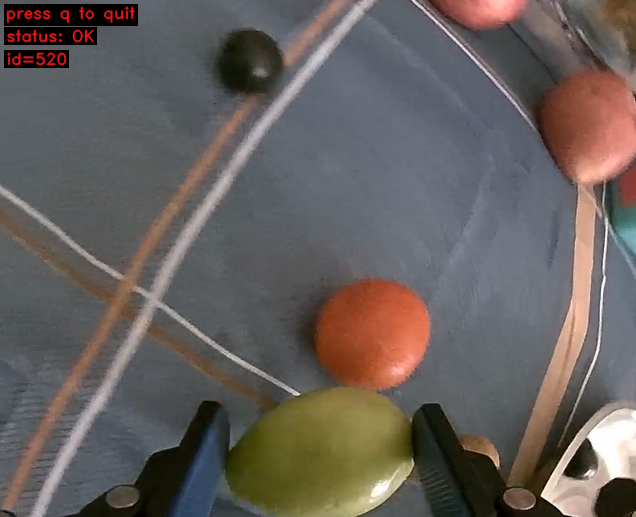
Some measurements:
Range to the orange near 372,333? About 13.7cm
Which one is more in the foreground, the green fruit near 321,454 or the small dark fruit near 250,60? The green fruit
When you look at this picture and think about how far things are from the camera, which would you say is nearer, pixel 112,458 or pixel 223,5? Pixel 112,458
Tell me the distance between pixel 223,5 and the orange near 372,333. About 14.7cm
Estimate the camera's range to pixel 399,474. About 10.7cm
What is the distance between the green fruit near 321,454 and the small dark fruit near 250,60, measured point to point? About 13.4cm
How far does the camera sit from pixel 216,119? About 15.7cm
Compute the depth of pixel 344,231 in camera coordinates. About 17.4cm
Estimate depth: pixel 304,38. About 18.4cm
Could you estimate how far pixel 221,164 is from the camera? About 15.5cm
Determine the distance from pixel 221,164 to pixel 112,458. About 10.6cm
